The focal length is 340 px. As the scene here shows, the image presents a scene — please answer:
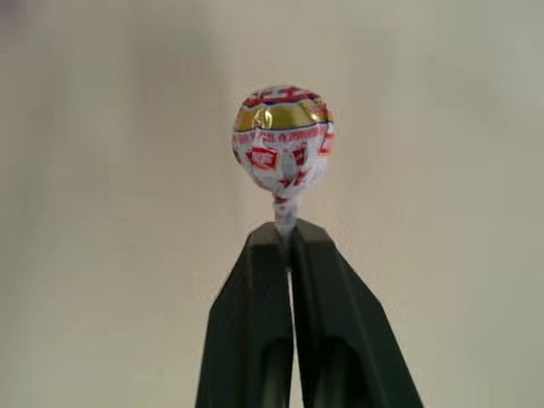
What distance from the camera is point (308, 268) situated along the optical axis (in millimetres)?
72

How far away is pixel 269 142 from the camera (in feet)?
0.27

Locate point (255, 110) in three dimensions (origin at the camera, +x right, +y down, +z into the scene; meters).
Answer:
(-0.003, -0.023, 0.084)

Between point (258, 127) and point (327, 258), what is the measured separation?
35 millimetres

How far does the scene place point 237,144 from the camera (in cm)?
8.8

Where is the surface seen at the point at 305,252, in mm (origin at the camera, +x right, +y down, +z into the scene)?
(9, 11, 76)

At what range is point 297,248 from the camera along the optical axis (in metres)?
0.08

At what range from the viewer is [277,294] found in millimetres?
64

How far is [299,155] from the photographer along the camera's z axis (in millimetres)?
82

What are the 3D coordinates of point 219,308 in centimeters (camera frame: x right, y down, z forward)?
(-0.9, 2.1, 6.6)

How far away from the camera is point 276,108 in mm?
82

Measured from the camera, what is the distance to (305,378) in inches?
2.69

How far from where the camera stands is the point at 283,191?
0.278 ft
